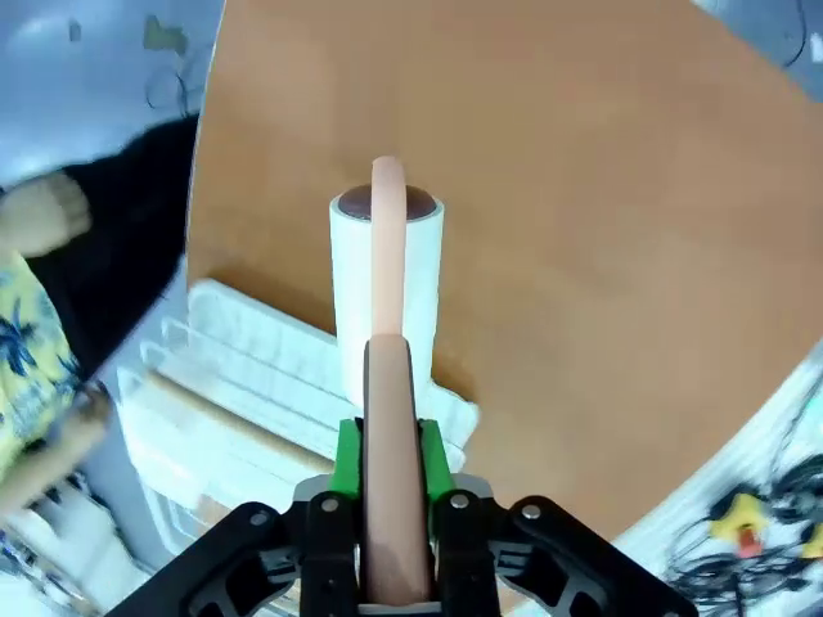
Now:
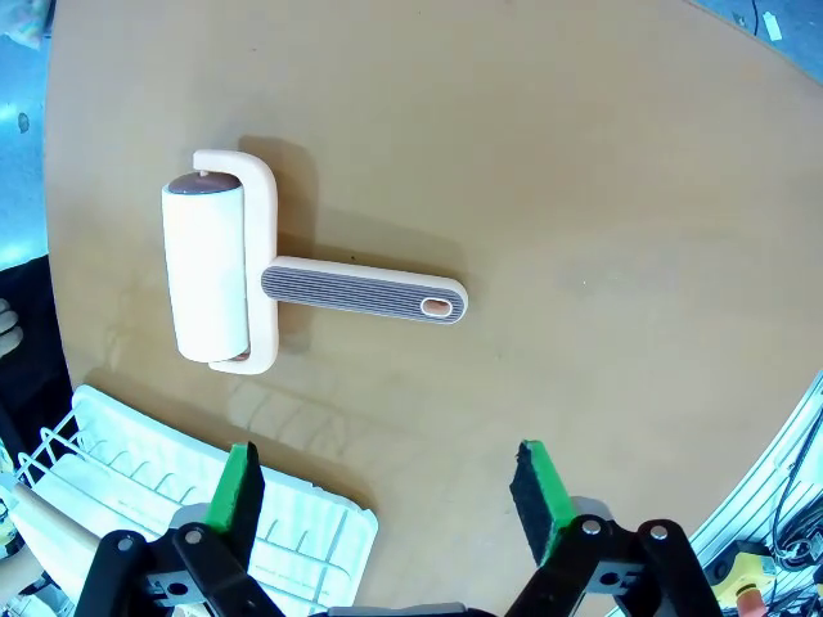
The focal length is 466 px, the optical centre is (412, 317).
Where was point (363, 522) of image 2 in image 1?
[469, 410]
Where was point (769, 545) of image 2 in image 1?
[765, 494]
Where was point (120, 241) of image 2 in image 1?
[293, 145]
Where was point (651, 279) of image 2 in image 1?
[723, 242]
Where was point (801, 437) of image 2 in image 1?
[802, 399]
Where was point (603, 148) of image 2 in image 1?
[710, 146]
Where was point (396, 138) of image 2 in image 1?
[573, 108]
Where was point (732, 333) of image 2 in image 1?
[770, 293]
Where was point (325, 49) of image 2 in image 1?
[532, 30]
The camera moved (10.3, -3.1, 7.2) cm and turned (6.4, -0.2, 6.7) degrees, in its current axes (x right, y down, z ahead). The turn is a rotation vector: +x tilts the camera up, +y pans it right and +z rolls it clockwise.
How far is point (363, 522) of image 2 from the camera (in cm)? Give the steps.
Same point in image 1: (469, 410)
Lens distortion: too large to triangulate
Estimated depth ≈ 33.5 cm
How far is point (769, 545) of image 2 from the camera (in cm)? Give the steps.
Same point in image 1: (765, 494)
Lens distortion: too large to triangulate
Estimated depth ≈ 40.0 cm
